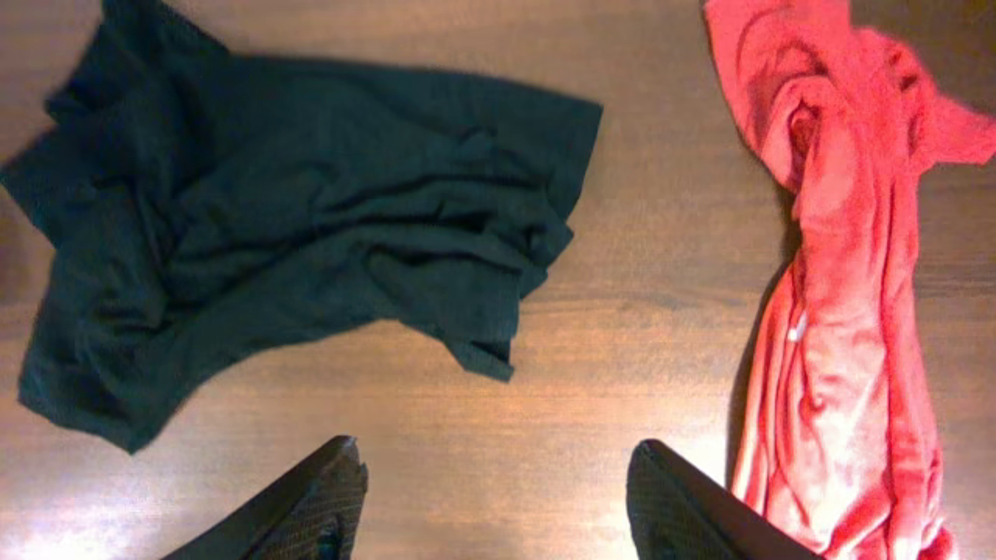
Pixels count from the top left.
What's the spacing between the jaw tips and the black fabric @ (274, 201) (centimetres)?
Roughly 44.0 cm.

What advance is still needed to bring the fingertips level with the red garment @ (848, 123) (centimetres)?
33.6 cm more.

what's the side-to-side gap from the fingers to the red garment @ (848, 123)
I need it in centimetres.
27.5 cm to the right, more or less.

Seen from my wrist camera, is the red garment @ (848, 123) above or below my line, and how far (centimetres)?
Target offset 2.0 cm up.

